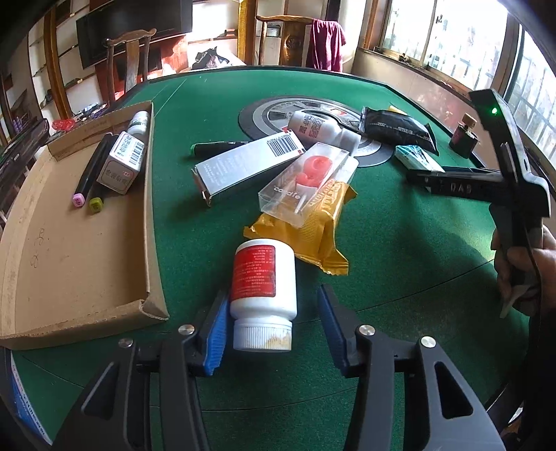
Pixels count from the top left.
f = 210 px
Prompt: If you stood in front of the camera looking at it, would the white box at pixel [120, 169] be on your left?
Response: no

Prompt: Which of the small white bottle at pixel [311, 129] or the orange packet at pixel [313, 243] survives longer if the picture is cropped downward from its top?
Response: the orange packet

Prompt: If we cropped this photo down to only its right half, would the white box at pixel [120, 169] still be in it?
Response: no

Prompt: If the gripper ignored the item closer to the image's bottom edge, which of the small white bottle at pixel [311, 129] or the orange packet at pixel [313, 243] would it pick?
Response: the small white bottle

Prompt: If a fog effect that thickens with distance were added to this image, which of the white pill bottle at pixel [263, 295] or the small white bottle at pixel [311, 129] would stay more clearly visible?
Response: the white pill bottle

